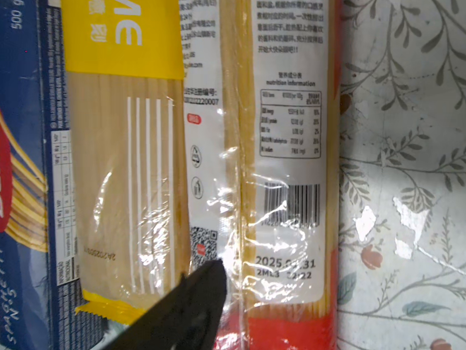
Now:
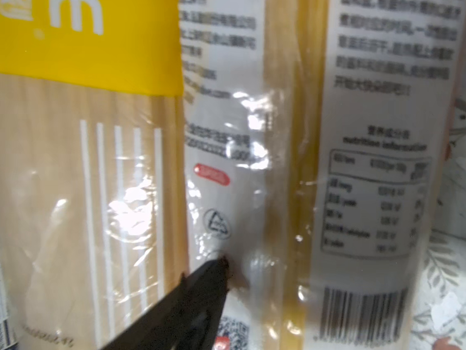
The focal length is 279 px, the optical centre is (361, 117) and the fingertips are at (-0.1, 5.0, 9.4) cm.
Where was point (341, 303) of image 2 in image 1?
[275, 194]
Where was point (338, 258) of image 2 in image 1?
[270, 159]
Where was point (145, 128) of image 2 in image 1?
[163, 99]
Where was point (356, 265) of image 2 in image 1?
[280, 163]
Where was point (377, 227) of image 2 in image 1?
[290, 135]
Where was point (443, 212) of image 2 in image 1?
[352, 144]
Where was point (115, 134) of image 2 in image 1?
[146, 104]
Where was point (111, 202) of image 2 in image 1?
[142, 150]
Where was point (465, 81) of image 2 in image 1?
[351, 52]
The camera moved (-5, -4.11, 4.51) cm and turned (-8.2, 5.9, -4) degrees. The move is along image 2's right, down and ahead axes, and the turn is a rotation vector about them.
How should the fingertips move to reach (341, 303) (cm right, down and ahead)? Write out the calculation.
Match in image 1: (275, 194)
Lens distortion: small
With the camera's turn undone = (275, 194) rotated by (8.2, -5.9, 4) degrees = (241, 147)
Disparity in y = 147 - 303 = -156 px
Pixels from centre = 147 - 117 = 30 px
Depth = (focal length * move down - pixels from centre * move ahead) / disparity = (279 * (-4.11) - 30 * 4.51) / (-156) = (-1146.69 - 135.3) / (-156) = -1281.99 / (-156) = 8.2 cm
Right of the camera ≈ -0.6 cm
Down from the camera ≈ 5.1 cm
From the fingertips = (right, down, depth) - fingertips = (-0.6, 5.1, 8.2) - (-0.1, 5.0, 9.4) = (-0.5, 0.1, -1.2) cm
Between the fingers? yes
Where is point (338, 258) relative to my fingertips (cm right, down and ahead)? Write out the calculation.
Match in image 1: (270, 159)
Lens distortion: small
With the camera's turn undone = (270, 159) rotated by (8.2, -5.9, 4) degrees = (237, 112)
Disparity in y = 112 - 258 = -146 px
Pixels from centre = 112 - 117 = -5 px
Depth = (focal length * move down - pixels from centre * move ahead) / disparity = (279 * (-4.11) - (-5) * 4.51) / (-146) = (-1146.69 - (-22.55)) / (-146) = -1124.14 / (-146) = 7.7 cm
Right of the camera ≈ -0.7 cm
Down from the camera ≈ 3.7 cm
From the fingertips = (right, down, depth) - fingertips = (-0.7, 3.7, 7.7) - (-0.1, 5.0, 9.4) = (-0.6, -1.3, -1.7) cm
Between the fingers? no
